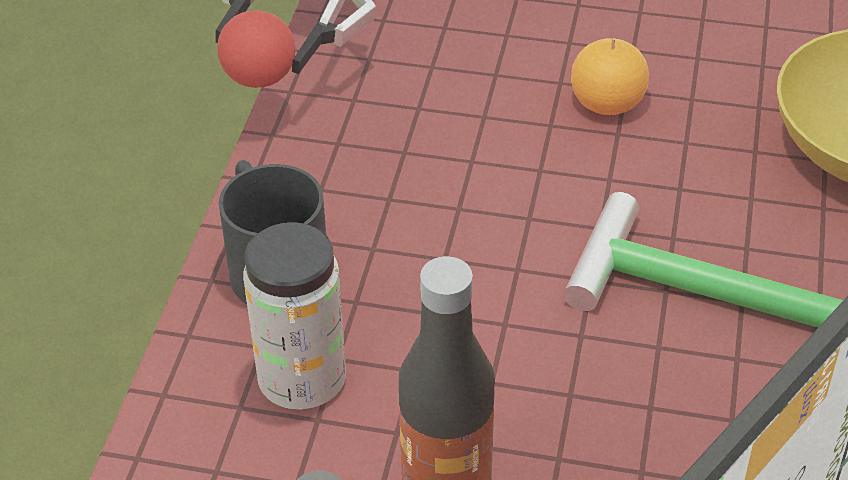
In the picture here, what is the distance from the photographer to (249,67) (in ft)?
4.060

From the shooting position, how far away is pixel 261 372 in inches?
43.09

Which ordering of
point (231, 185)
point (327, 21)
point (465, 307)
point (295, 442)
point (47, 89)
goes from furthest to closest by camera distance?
point (47, 89)
point (327, 21)
point (231, 185)
point (295, 442)
point (465, 307)

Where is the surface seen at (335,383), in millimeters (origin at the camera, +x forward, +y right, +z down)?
(1103, -64, 103)

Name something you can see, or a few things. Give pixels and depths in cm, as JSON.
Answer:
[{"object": "hammer", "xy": [680, 272], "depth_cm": 117.2}]

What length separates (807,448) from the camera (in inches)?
24.02

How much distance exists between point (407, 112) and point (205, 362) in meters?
0.319

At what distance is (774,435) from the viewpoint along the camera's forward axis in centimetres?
55.9

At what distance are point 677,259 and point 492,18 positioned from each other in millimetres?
362

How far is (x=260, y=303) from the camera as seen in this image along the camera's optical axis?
1.032 meters

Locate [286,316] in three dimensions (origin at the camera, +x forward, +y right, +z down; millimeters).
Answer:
(1032, -92, 51)

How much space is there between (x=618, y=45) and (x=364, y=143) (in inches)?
9.11

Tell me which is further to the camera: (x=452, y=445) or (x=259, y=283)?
(x=259, y=283)

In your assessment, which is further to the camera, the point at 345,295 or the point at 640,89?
the point at 640,89

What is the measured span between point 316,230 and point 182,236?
1.148 metres

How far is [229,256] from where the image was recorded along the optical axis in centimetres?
116.2

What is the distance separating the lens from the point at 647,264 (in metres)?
1.179

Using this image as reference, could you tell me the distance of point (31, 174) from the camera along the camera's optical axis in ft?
7.406
